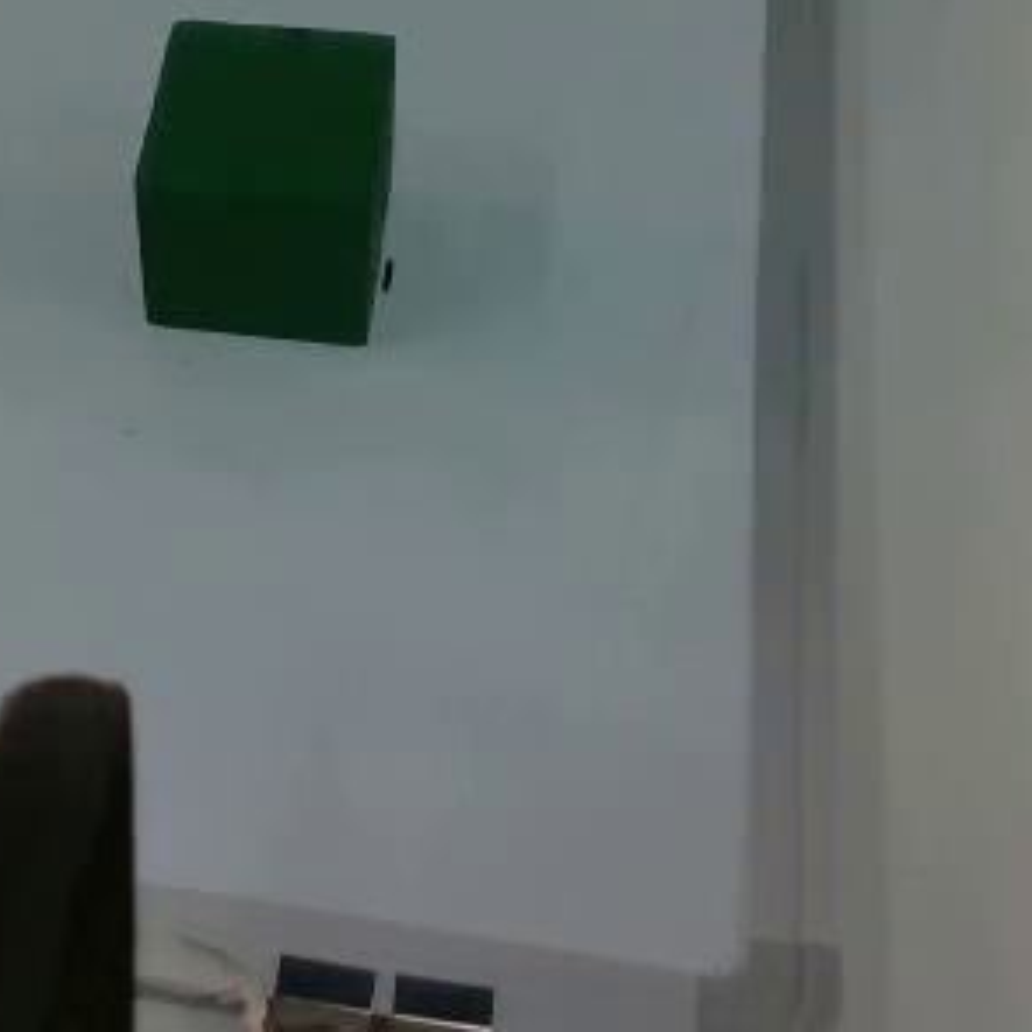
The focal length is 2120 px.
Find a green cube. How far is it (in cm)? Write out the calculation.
Pixel: (264, 176)
Edges: (249, 332), (277, 29)
Size in the image = sqrt((277 - 249)**2 + (332 - 29)**2) = 304 px
True size ~ 6.5 cm
Depth = focal length * true size / size in the image = 2120 * 6.5 / 304 = 45.3 cm
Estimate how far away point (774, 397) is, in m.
0.449
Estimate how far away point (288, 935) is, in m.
0.378
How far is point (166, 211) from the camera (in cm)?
43.4
